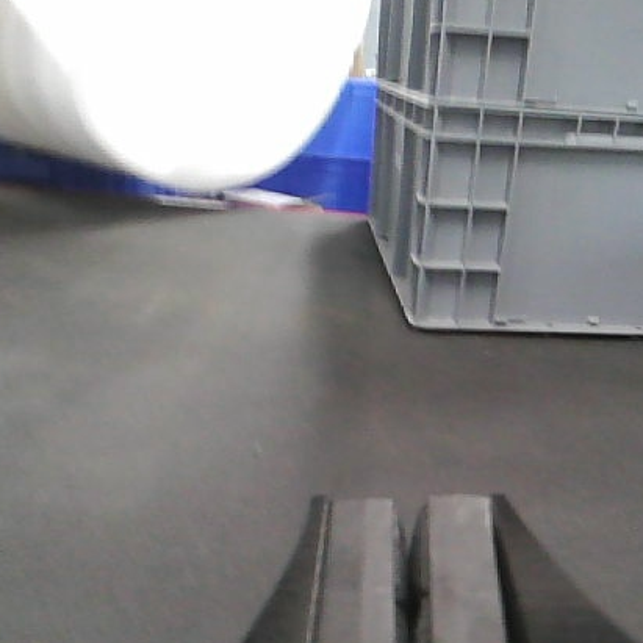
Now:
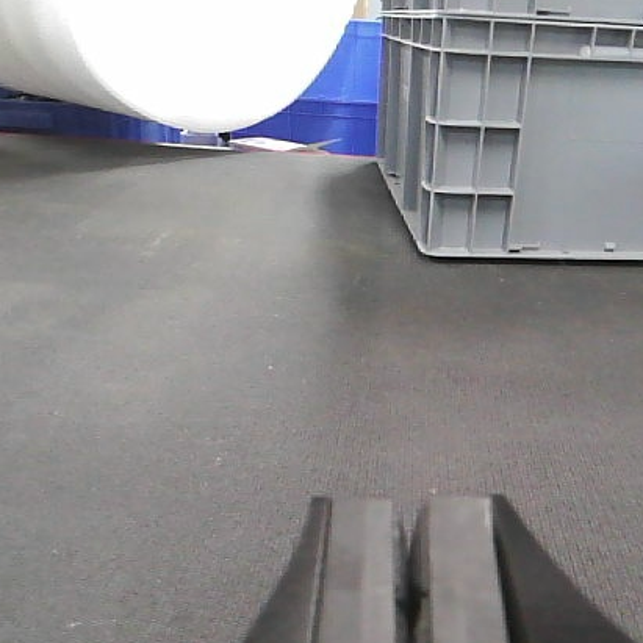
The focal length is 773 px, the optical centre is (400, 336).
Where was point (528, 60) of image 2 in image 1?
[515, 146]
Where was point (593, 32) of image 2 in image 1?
[579, 121]
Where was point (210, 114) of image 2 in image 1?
[206, 173]
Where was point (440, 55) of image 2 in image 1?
[431, 141]
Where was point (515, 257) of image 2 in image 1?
[501, 329]
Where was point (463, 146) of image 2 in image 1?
[452, 224]
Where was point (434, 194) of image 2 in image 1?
[423, 268]
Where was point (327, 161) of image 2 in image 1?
[320, 220]
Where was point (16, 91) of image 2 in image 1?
[15, 147]
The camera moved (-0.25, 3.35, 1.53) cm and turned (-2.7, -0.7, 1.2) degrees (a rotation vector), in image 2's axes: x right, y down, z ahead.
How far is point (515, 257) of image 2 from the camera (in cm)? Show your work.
In image 1: (501, 329)
Lens distortion: small
Without the rotation = (501, 329) rotated by (2.7, 0.7, -1.2) degrees = (510, 290)
Disparity in y = 290 - 257 = 33 px
Pixels from centre = 290 - 336 = -46 px
Depth = (focal length × move down - pixels from centre × move ahead) / disparity = (773 × 3.35 - (-46) × 1.53) / 33 = (2589.55 - (-70.38)) / 33 = 2659.93 / 33 = 80.6 cm
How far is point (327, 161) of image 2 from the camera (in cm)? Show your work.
In image 1: (320, 220)
Lens distortion: small
Without the rotation = (320, 220) rotated by (2.7, 0.7, -1.2) degrees = (326, 184)
Disparity in y = 184 - 161 = 23 px
Pixels from centre = 184 - 336 = -152 px
Depth = (focal length × move down - pixels from centre × move ahead) / disparity = (773 × 3.35 - (-152) × 1.53) / 23 = (2589.55 - (-232.56)) / 23 = 2822.11 / 23 = 122.7 cm
